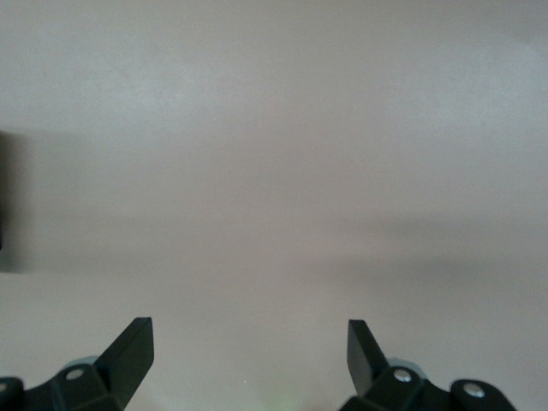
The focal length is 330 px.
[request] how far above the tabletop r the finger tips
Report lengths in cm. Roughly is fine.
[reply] 41
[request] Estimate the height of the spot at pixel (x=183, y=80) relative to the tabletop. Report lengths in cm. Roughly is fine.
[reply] 0
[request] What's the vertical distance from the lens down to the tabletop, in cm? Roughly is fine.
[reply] 56
